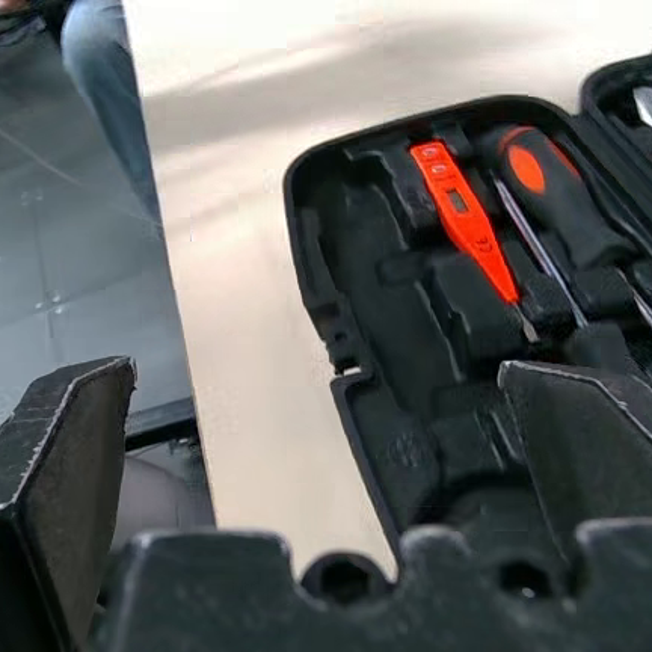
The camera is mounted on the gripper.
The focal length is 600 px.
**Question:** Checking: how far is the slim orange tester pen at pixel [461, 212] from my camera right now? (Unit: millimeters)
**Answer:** 258 mm

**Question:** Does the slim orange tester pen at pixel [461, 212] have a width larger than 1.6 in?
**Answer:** nope

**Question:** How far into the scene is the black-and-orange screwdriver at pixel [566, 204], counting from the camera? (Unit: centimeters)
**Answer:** 24.7 cm

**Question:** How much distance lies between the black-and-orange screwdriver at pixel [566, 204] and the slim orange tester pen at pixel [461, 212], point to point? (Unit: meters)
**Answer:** 0.042 m

